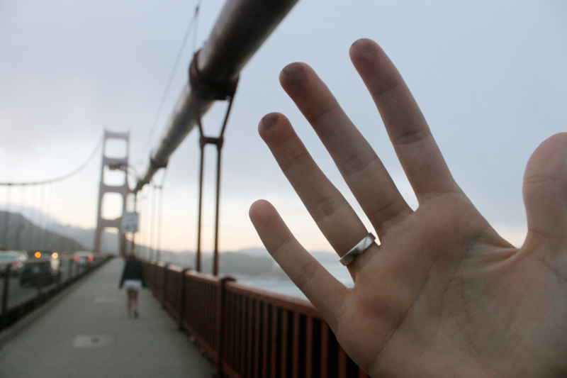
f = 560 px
(1) How far does the camera sit from the silver ring at <358, 249>? Measure in millimeters.
Solution: 273 mm
(2) camera to pixel <538, 242> distance pls
Measure in millimeters.
Solution: 241 mm
(3) If I'm looking through this camera, how far away is pixel <414, 159>? Measure in millimeters.
Solution: 264 mm
(4) Estimate depth: pixel <378, 208>. Measure in millimeters.
Solution: 274 mm
(5) What distance separates pixel <317, 93> from the camera? Measure in millimeters.
Solution: 270 mm
(6) how far apart the silver ring at <358, 249> and pixel <414, 159>
Measure in millimeters.
Solution: 51 mm
